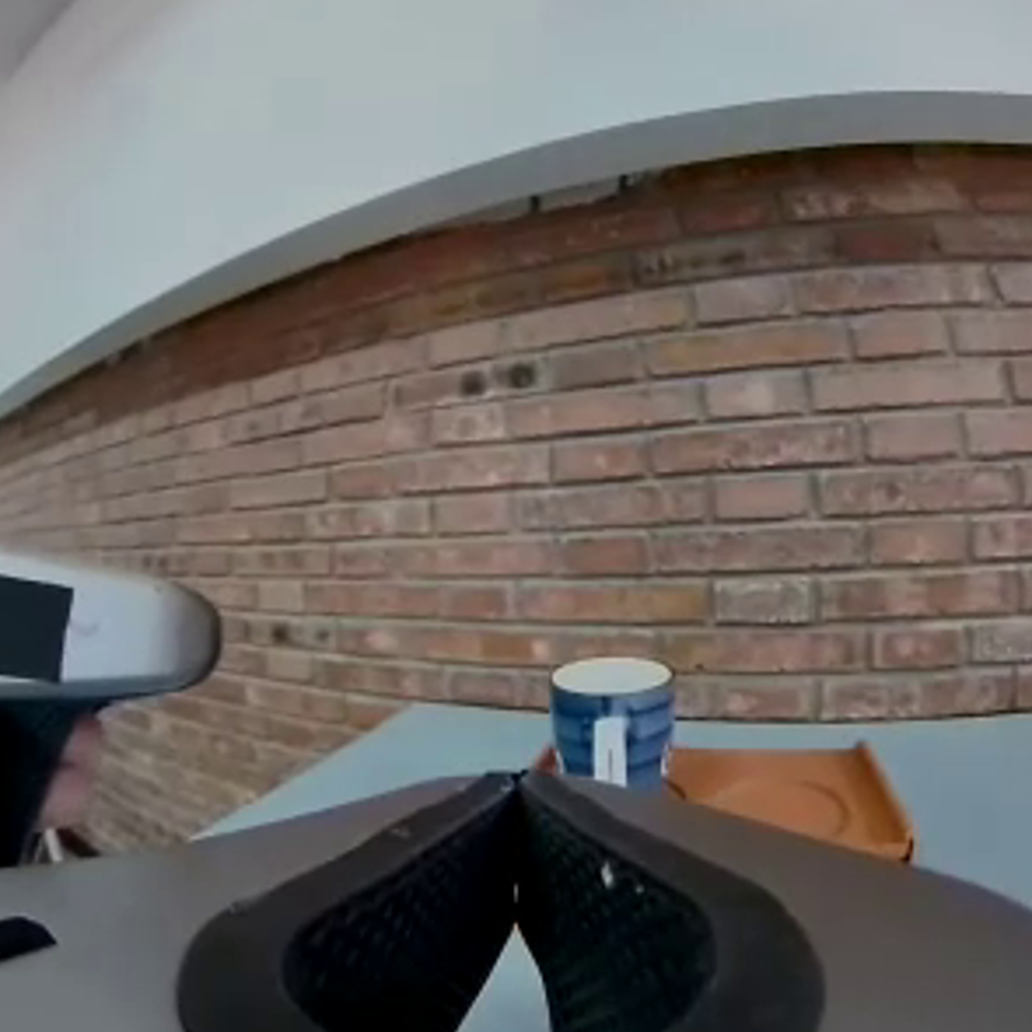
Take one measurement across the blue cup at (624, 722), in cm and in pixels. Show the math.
True size: about 6.8 cm
Opposite edges: (554, 722), (673, 722)
Size in the image = 673 - 554 = 119 px
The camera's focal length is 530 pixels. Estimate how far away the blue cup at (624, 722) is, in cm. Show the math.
Depth = focal length * true size / size in the image = 530 * 6.8 / 119 = 30.3 cm
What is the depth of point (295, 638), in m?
0.818
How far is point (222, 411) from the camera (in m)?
0.875
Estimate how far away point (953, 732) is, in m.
0.444
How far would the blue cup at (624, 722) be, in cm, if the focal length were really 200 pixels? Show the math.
Depth = focal length * true size / size in the image = 200 * 6.8 / 119 = 11.4 cm
